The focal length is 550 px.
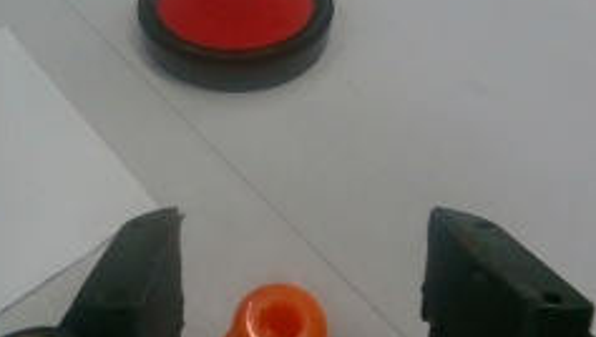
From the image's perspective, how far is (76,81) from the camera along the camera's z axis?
0.612 feet

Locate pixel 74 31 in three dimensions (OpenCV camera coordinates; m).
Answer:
(-0.083, -0.051, 0.203)

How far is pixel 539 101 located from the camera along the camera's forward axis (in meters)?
0.19

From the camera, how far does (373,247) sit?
0.15 metres

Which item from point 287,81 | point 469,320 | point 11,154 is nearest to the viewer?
point 469,320

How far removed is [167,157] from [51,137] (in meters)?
0.04

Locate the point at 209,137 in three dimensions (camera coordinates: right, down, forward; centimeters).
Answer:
(-2.8, -1.0, 17.5)

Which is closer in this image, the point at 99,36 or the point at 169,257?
the point at 169,257

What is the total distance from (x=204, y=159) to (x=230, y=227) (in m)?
0.03

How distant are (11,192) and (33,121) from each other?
0.093 feet

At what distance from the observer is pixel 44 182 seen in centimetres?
16.0

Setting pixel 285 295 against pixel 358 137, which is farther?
pixel 358 137

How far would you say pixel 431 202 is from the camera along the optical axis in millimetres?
165

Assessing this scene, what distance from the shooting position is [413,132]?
0.18 m

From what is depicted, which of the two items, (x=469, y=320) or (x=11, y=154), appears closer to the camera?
(x=469, y=320)

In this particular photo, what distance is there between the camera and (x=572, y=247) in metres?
0.16

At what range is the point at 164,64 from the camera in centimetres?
18.8

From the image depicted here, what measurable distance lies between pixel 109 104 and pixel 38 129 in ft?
0.08

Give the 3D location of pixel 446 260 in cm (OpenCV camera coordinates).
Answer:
(2.4, 1.5, 9.2)

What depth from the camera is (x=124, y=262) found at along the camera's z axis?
0.08 metres

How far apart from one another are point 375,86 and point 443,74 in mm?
25

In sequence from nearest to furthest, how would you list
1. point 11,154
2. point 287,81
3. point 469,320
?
1. point 469,320
2. point 11,154
3. point 287,81

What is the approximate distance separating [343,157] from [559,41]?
0.10 meters
